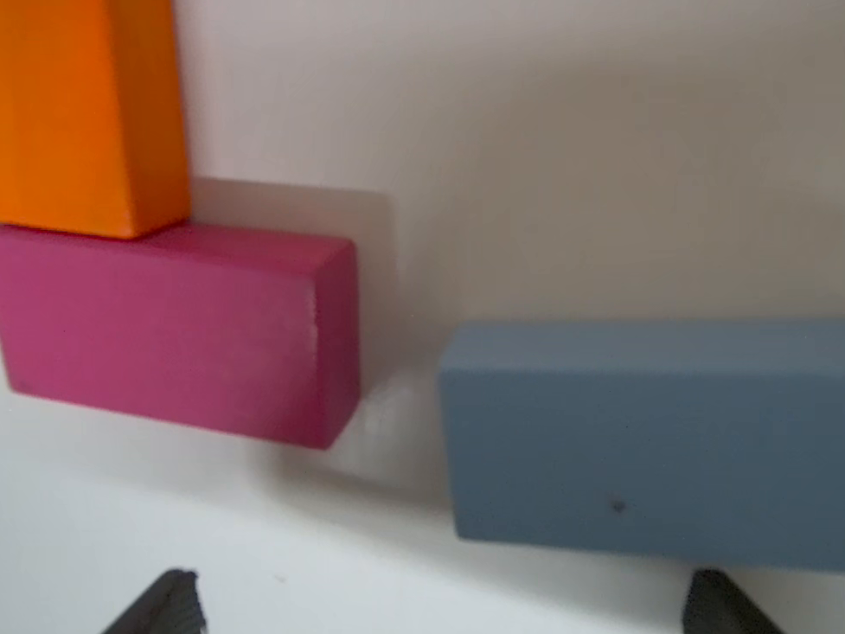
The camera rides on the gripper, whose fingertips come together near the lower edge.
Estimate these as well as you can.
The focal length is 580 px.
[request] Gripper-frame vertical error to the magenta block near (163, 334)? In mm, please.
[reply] 40 mm up
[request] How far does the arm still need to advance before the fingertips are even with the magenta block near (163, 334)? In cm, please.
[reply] 1.6 cm
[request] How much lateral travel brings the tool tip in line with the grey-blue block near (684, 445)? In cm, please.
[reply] 3.2 cm right
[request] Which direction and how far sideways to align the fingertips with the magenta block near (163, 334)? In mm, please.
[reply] 44 mm left
